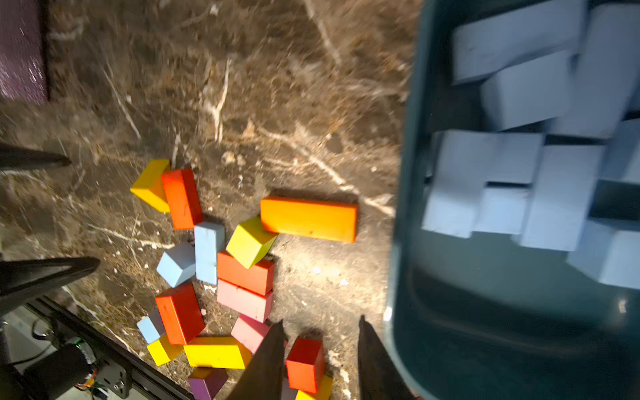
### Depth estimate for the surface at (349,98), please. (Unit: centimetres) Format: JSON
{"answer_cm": 18.0}

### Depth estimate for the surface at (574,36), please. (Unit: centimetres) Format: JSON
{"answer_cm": 12.1}

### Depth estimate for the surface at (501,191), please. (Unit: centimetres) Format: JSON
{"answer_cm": 14.6}

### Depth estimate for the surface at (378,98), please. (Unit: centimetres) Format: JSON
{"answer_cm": 17.4}

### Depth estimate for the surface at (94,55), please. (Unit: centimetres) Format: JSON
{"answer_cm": 25.9}

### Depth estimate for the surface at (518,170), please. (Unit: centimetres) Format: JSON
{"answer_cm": 14.1}

